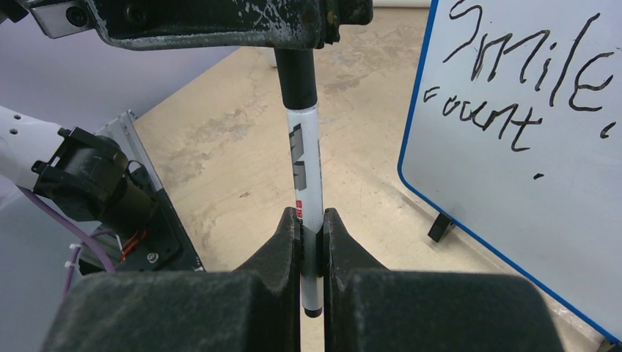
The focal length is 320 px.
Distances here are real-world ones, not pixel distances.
the spot at [403, 56] to the spot at [320, 116] dist: 6.6 inches
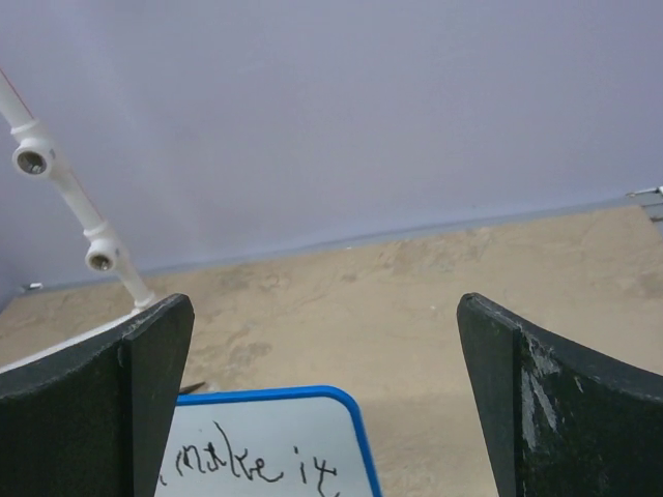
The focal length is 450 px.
the spot at [58, 415] to the spot at [336, 462] dist: 9.7 inches
